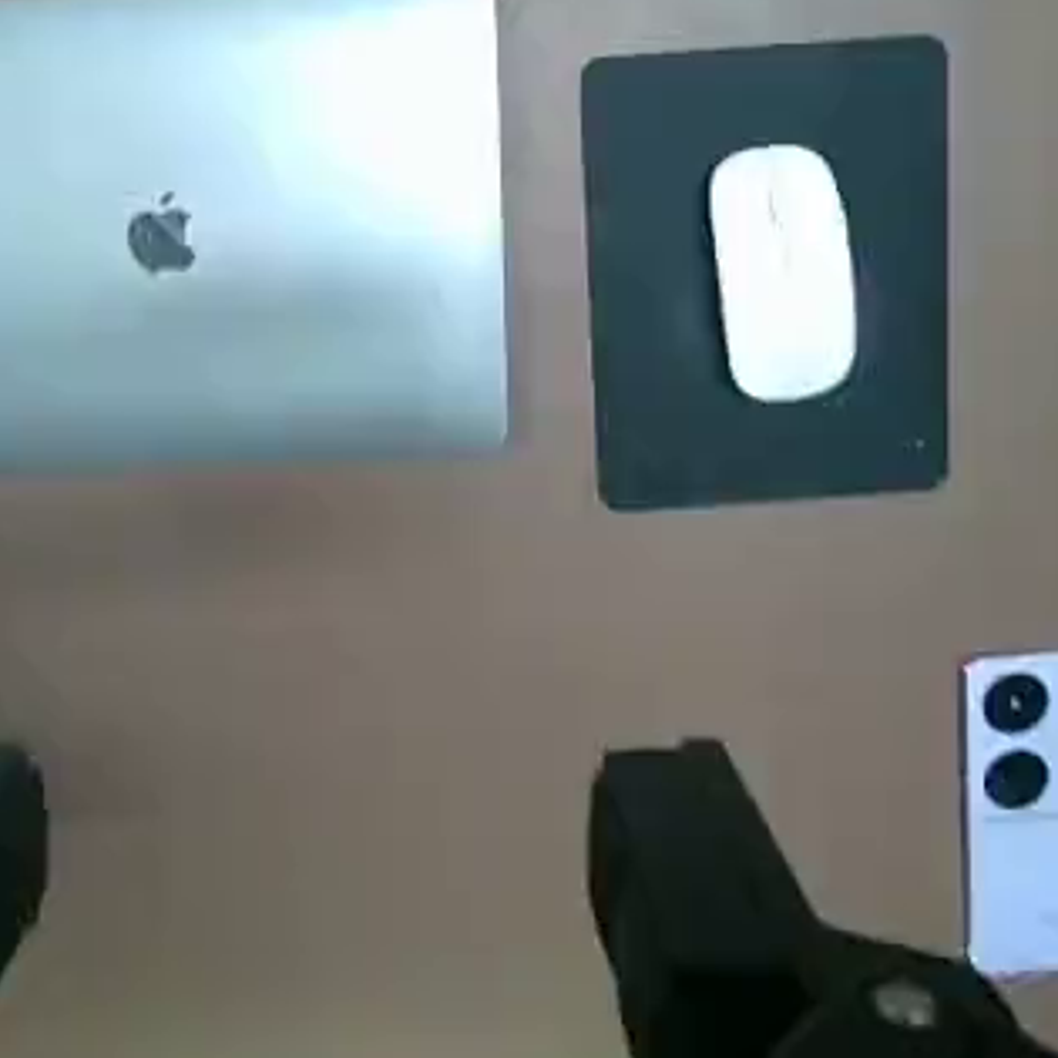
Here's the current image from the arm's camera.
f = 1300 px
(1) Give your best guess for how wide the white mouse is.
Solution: 5.6 cm
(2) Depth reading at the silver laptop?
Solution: 57.9 cm
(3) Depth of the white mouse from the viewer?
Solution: 56.3 cm
